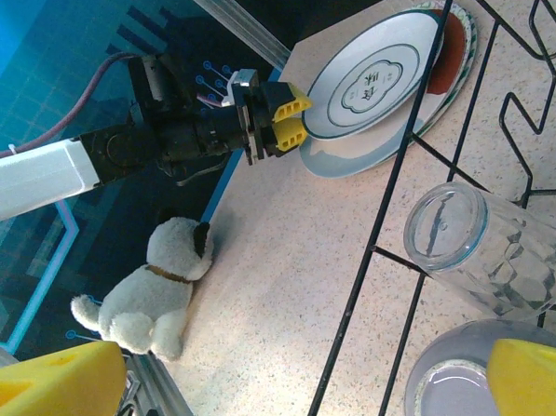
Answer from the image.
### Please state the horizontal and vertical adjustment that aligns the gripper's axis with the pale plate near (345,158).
right by 5.4 centimetres and down by 5.7 centimetres

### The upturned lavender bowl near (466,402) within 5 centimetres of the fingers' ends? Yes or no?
no

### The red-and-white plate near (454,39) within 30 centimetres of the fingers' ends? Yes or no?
no

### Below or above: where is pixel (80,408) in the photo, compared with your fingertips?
below

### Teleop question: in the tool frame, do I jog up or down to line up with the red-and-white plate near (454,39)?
up

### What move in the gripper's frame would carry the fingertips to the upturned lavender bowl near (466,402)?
right by 8.0 centimetres, down by 8.4 centimetres and forward by 5.2 centimetres

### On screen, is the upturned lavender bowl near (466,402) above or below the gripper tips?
below

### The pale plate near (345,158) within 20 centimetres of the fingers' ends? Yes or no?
no

